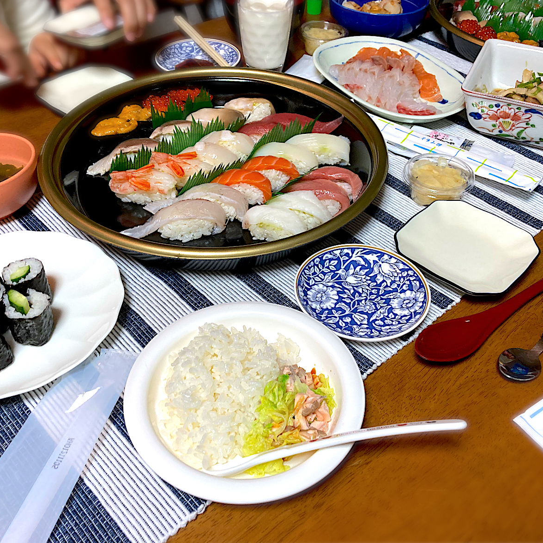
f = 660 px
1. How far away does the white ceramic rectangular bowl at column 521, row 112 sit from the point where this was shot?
The camera is 29.2in from the white ceramic rectangular bowl at column 521, row 112.
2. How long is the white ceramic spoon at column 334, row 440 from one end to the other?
I'd put the white ceramic spoon at column 334, row 440 at 7.2in.
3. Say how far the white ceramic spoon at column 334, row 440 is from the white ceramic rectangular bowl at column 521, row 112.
I get 18.4in.
